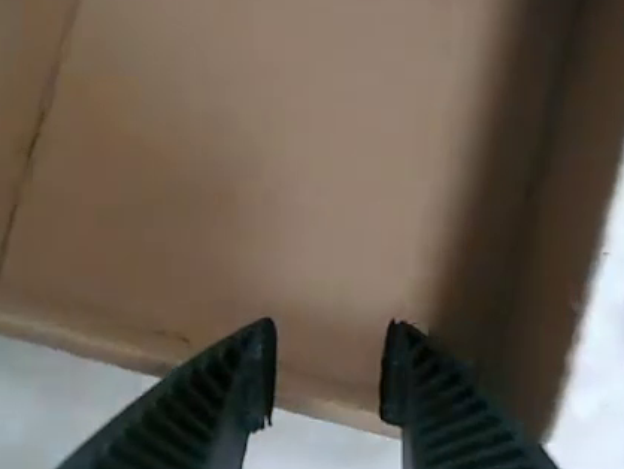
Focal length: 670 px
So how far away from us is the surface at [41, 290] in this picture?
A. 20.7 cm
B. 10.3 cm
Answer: A
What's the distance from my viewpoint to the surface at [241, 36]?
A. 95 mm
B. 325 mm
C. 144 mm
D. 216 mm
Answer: D
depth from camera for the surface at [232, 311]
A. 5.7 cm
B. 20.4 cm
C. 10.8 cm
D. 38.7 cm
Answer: B
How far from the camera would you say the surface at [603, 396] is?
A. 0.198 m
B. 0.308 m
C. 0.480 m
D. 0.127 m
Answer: A
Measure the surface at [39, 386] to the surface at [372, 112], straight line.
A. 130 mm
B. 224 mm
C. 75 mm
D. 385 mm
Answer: A
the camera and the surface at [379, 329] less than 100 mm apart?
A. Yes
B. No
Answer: B
